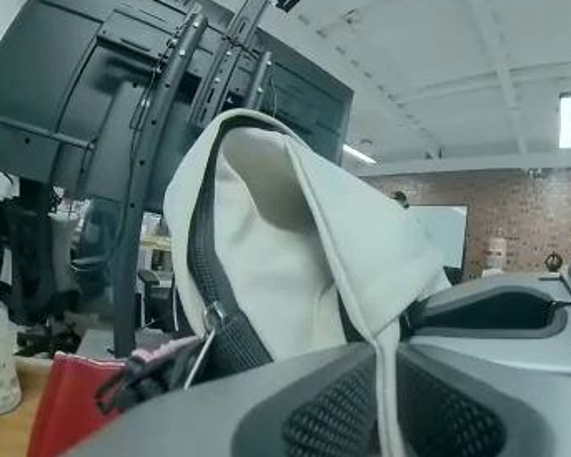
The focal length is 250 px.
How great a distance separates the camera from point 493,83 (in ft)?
6.209

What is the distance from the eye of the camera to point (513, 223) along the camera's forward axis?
2.738 metres

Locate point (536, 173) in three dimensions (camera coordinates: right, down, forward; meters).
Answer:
(3.799, -0.875, 2.533)

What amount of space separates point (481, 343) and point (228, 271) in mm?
125

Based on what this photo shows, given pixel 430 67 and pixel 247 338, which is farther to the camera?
pixel 430 67

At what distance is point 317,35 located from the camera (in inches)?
88.27

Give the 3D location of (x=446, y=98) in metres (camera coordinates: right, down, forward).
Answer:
(1.960, -1.729, 2.532)

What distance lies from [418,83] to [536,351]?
11.050 ft

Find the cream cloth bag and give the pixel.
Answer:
[335,246]

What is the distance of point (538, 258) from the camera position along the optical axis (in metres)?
2.354

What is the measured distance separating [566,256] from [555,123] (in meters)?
1.983

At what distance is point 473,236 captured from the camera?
3218 millimetres

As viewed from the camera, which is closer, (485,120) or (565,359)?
(565,359)

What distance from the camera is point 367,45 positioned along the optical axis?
7.137 feet

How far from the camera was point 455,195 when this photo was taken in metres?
3.605

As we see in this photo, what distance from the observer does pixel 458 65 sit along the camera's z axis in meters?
1.913

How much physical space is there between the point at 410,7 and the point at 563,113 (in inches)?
75.55
